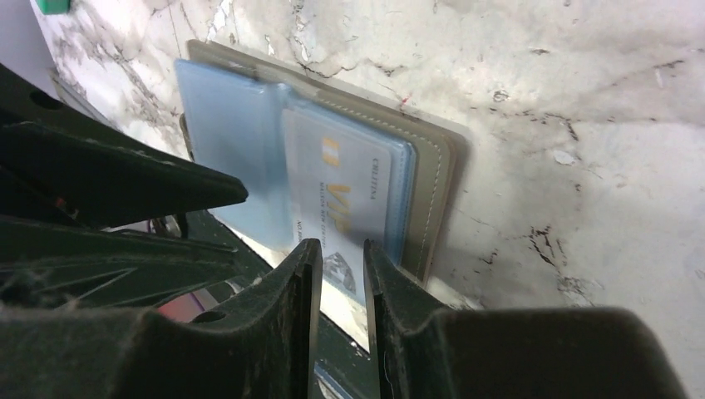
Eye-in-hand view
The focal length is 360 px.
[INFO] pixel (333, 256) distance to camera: 17 centimeters.
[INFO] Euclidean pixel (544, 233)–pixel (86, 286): 16 centimeters.
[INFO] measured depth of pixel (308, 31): 14 centimeters.
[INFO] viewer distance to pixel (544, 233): 11 centimeters.
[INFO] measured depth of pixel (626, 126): 8 centimeters.
